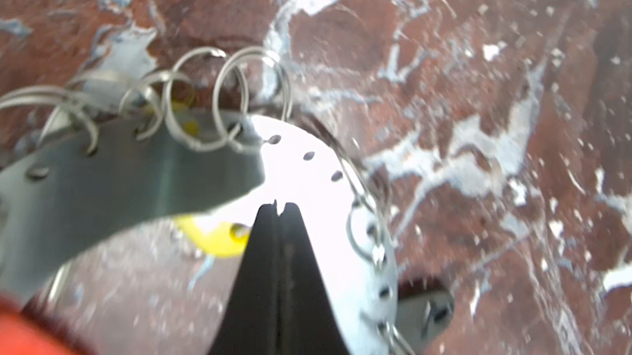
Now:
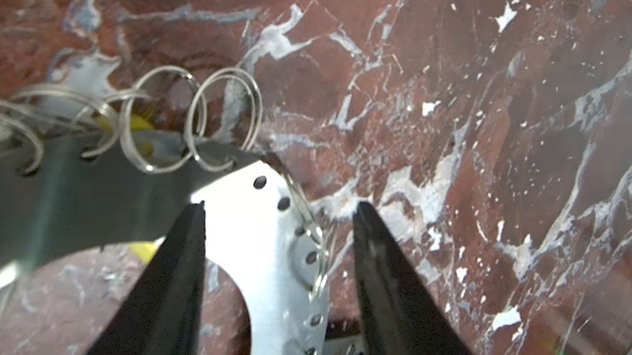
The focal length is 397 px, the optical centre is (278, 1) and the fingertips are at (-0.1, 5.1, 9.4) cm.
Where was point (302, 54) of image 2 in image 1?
[338, 7]
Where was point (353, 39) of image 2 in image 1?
out of view
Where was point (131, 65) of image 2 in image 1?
[167, 35]
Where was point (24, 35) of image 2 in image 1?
[66, 16]
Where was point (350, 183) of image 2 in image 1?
[410, 136]
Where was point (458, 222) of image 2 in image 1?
[545, 173]
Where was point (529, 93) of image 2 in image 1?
[618, 25]
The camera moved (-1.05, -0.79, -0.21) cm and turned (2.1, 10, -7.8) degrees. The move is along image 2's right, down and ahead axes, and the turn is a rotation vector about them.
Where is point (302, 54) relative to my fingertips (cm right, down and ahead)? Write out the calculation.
Match in image 1: (338, 7)
Lens distortion: small
Without the rotation = (338, 7) rotated by (-2.1, -10, 7.8) degrees = (266, 25)
Shift in x = 266 - 302 = -36 px
Pixels from centre = 266 - 278 = -12 px
Depth = (focal length × move right - pixels from centre × move ahead) / shift = (397 × (-1.05) - (-12) × (-0.21)) / (-36) = (-416.85 - 2.52) / (-36) = -419.37 / (-36) = 11.6 cm
Right of the camera = (x - centre x) × depth / focal length = (302 - 278) × 11.6 / 397 = 0.7 cm
Down from the camera = (y - centre y) × depth / focal length = (54 - 1) × 11.6 / 397 = 1.5 cm
From the fingertips = (right, down, depth) - fingertips = (0.7, 1.5, 11.6) - (-0.1, 5.1, 9.4) = (0.8, -3.6, 2.2) cm
Would closing now pinch that exact spot? no
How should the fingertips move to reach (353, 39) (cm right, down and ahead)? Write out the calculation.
Match in image 1: out of view, so can't triangulate
Depth by eye ≈ 12.6 cm
Right of the camera = (x - centre x) × depth / focal length = (353 - 278) × 12.6 / 397 = 2.4 cm
Down from the camera = (y - centre y) × depth / focal length = (39 - 1) × 12.6 / 397 = 1.2 cm
From the fingertips = (right, down, depth) - fingertips = (2.4, 1.2, 12.6) - (-0.1, 5.1, 9.4) = (2.5, -3.9, 3.2) cm
Would closing now pinch that exact spot? no
